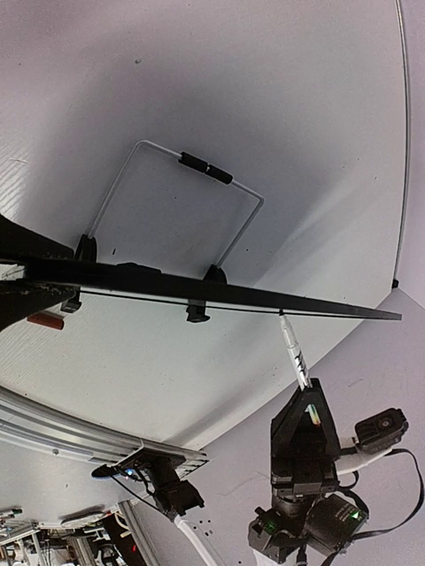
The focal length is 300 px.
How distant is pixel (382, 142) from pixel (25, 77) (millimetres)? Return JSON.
{"answer_mm": 464}

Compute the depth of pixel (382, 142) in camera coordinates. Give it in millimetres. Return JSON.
{"answer_mm": 390}

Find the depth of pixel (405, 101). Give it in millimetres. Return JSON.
{"answer_mm": 387}

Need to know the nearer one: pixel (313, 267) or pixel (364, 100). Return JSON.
{"answer": "pixel (364, 100)"}

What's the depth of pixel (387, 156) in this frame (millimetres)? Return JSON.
{"answer_mm": 416}

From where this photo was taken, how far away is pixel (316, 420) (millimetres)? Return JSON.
{"answer_mm": 249}

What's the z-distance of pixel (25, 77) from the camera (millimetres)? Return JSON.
{"answer_mm": 152}

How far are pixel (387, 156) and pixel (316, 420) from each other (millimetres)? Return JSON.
{"answer_mm": 414}

